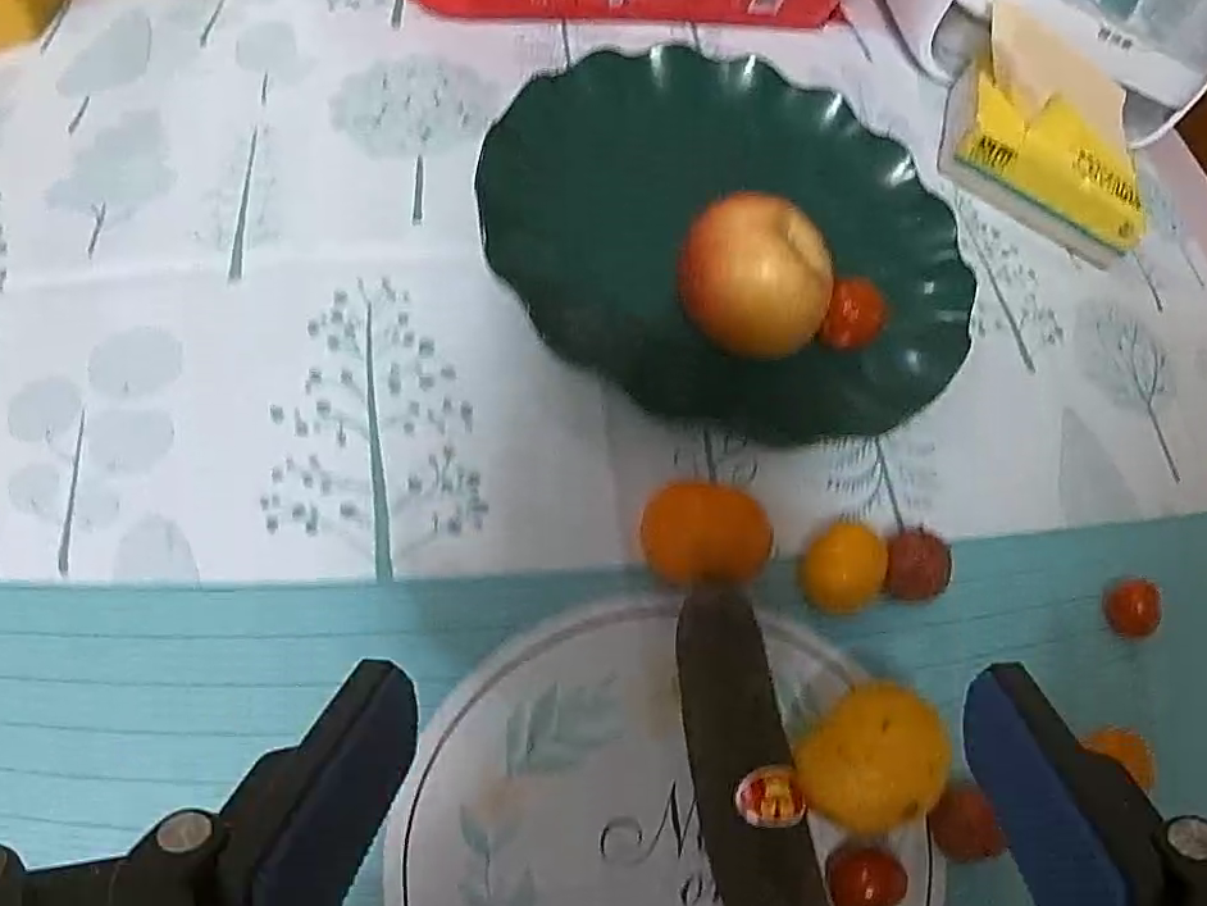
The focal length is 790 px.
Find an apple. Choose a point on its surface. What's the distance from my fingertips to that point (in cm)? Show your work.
Where the fingertips would meet: at (679, 668), depth ≈ 13.1 cm
Apple: at (757, 273), depth ≈ 28.7 cm
Ahead = object depth - fingertip depth = 28.7 - 13.1 = 15.6 cm
Right of the fingertips ≈ 2.9 cm
Down from the fingertips ≈ -10.6 cm
Total distance = √(ahead² + right² + down²) = √(15.6² + 2.9² + (-10.6)²) = 19.1 cm
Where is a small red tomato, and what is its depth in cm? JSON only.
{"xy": [851, 312], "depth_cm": 33.0}
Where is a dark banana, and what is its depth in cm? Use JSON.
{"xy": [751, 787], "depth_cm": 23.2}
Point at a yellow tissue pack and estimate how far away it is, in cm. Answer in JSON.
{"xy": [1050, 159], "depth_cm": 41.0}
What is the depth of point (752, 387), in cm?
32.3
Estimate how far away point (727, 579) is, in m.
0.260
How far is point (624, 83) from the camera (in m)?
0.376
